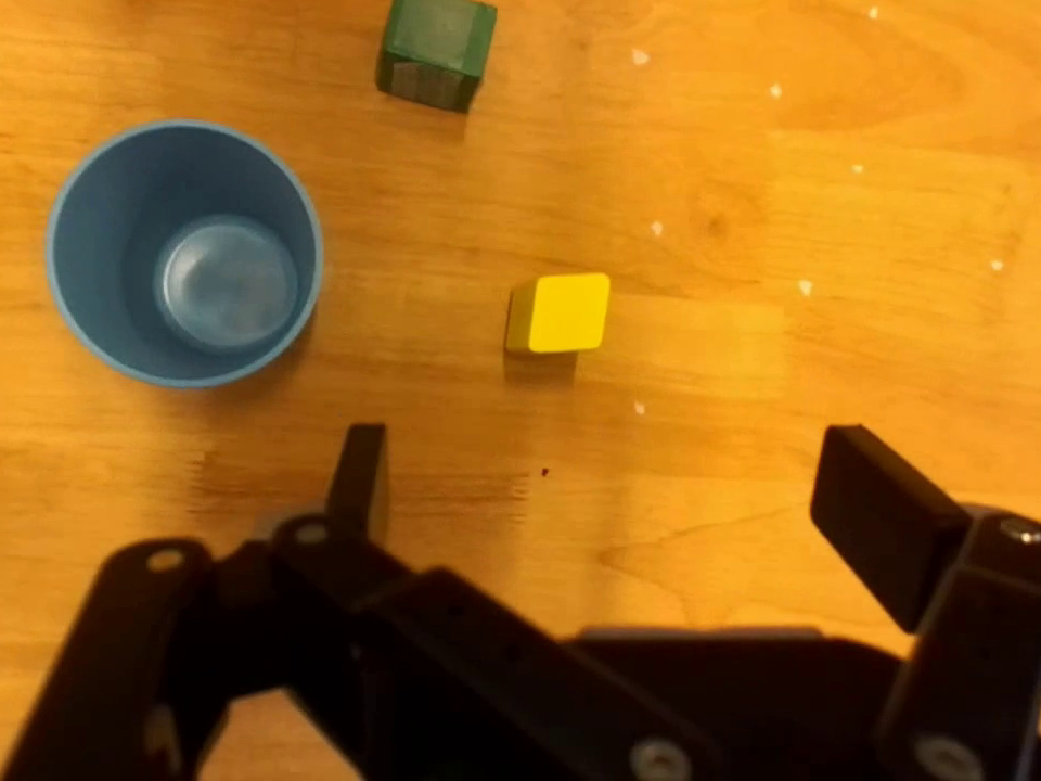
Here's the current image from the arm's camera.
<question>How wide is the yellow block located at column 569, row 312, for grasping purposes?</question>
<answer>4.1 cm</answer>
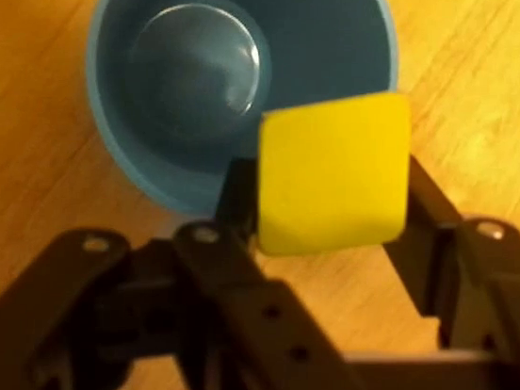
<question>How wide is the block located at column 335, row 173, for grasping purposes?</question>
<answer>3.0 cm</answer>
